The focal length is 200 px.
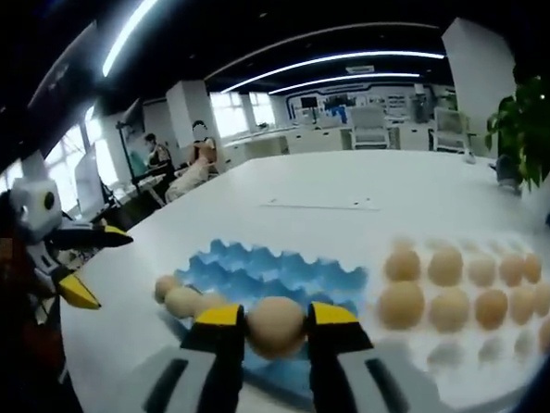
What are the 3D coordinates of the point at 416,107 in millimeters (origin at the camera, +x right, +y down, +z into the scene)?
(2141, -1539, 2104)

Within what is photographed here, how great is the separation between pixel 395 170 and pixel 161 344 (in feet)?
2.25

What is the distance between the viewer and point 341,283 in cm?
18.8

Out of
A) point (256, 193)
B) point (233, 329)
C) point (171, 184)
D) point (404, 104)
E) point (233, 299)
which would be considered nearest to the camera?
point (233, 329)

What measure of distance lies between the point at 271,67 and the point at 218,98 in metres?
1.90

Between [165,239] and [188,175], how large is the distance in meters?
1.89

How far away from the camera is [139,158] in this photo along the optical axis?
4.804 ft

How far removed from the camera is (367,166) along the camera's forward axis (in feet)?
1.98

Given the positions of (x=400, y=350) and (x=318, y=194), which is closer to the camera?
(x=400, y=350)

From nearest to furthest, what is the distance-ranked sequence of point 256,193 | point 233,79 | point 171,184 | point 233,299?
point 233,299 → point 256,193 → point 171,184 → point 233,79

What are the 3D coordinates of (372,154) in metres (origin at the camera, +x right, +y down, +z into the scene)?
(0.423, -0.231, 0.750)

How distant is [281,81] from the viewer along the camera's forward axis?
5.91 meters

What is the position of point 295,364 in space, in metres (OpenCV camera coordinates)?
(0.016, 0.124, 0.116)

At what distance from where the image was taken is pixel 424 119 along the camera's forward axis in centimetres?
210.0

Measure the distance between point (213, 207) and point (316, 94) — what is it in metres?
7.33

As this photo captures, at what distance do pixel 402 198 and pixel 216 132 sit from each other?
15.531 ft

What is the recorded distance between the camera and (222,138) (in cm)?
534.1

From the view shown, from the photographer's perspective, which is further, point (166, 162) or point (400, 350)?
point (166, 162)

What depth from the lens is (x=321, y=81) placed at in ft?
18.46

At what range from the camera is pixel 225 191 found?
0.68 m

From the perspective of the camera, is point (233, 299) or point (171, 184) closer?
point (233, 299)

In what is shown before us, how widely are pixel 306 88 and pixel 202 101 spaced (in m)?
4.17

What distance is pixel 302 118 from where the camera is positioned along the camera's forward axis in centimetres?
647.4
